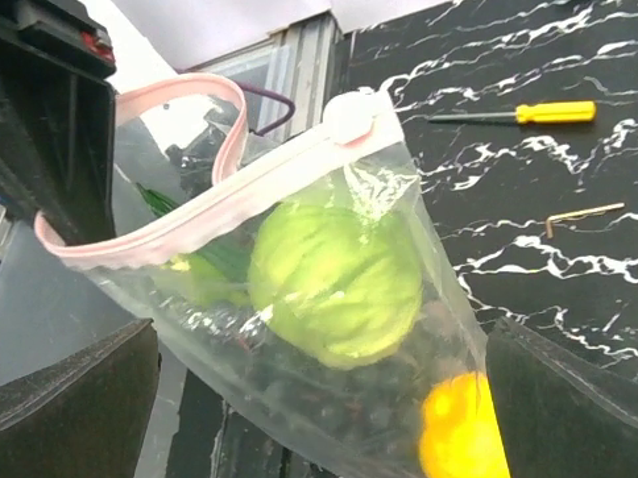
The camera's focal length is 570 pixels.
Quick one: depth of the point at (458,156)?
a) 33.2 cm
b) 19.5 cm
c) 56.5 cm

c

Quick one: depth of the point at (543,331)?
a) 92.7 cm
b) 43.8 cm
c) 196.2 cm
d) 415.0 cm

b

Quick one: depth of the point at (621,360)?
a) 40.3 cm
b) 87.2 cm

a

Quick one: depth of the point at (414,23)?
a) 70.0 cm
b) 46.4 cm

a

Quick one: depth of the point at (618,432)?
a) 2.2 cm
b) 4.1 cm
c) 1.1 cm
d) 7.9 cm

d

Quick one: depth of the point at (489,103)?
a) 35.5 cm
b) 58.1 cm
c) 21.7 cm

b

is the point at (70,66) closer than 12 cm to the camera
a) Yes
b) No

b

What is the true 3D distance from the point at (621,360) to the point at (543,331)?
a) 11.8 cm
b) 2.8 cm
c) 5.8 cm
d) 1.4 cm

c

